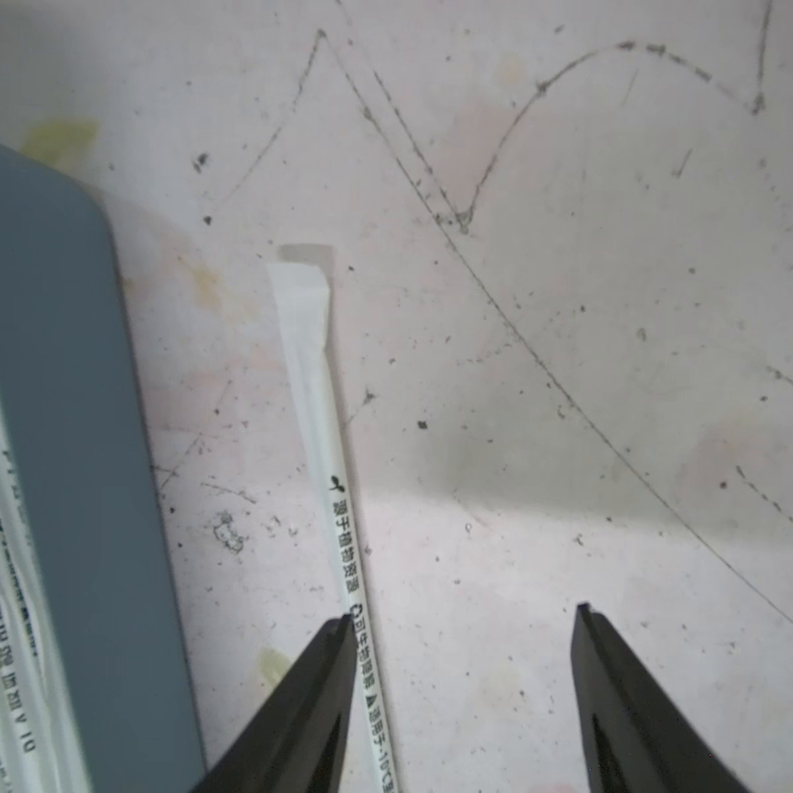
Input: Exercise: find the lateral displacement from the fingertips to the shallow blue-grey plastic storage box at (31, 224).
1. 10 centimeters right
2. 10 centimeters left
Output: 2
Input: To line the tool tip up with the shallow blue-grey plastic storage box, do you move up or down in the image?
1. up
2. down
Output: 1
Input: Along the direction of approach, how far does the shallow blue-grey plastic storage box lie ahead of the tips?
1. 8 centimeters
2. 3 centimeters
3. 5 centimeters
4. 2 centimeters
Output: 3
